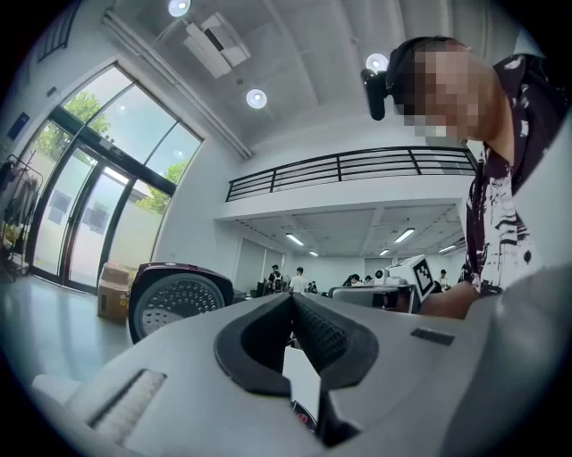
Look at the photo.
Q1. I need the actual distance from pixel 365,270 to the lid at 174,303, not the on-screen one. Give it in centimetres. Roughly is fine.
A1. 716 centimetres

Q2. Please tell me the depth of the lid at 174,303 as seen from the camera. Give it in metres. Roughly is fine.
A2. 0.23 metres

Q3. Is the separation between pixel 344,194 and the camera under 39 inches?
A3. no

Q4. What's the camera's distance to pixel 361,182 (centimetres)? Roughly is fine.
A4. 208 centimetres

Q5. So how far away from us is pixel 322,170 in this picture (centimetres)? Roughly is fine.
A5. 274 centimetres

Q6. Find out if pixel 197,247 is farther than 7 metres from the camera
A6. no

